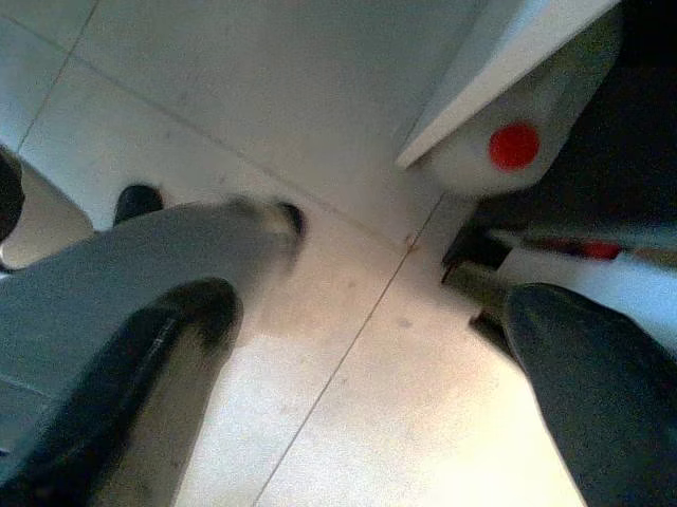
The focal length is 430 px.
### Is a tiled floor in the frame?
yes

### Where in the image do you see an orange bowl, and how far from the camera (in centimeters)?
not in frame

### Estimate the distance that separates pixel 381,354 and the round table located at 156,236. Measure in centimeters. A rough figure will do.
can't see any round table

